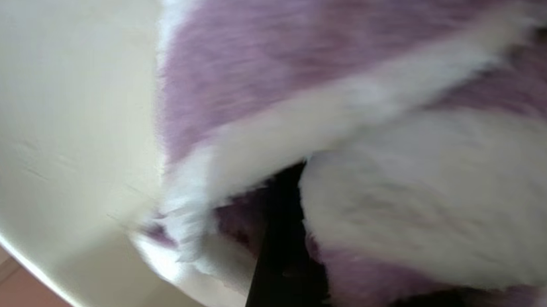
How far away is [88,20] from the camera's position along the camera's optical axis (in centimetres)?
15.0

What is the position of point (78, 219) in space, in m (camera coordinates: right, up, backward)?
(-0.089, -0.030, -0.198)

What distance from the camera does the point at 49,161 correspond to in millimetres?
176

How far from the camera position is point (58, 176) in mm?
182

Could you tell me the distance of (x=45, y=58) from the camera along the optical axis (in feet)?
0.50

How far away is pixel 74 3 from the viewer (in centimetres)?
14.6

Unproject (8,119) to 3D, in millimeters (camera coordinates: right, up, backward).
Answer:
(-97, 12, -161)

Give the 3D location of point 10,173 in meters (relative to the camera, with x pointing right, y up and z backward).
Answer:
(-0.103, -0.008, -0.173)

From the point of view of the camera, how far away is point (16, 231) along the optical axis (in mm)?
188

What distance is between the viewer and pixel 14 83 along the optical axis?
6.09 inches

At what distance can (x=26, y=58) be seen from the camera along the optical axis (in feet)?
0.50

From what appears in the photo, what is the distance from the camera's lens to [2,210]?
179 mm
